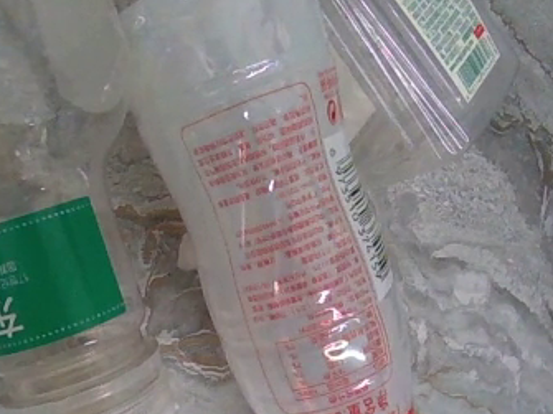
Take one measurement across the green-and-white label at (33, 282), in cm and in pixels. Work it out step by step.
True size ≈ 2.6 cm
Endpoints: (12, 220), (53, 341)
Size in the image = √((53 − 12)² + (341 − 220)²) = 128 px
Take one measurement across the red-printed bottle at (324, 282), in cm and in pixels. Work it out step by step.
True size ≈ 5.1 cm
Endpoints: (212, 314), (388, 264)
Size in the image = √((388 − 212)² + (314 − 264)²) = 183 px
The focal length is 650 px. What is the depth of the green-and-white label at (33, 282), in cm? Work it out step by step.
Depth = focal length × true size / size in the image = 650 × 2.6 / 128 = 13.2 cm
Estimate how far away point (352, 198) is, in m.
0.170
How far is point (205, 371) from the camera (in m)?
0.210
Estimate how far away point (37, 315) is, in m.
0.136
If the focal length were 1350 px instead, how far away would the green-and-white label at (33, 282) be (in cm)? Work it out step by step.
Depth = focal length × true size / size in the image = 1350 × 2.6 / 128 = 27.4 cm
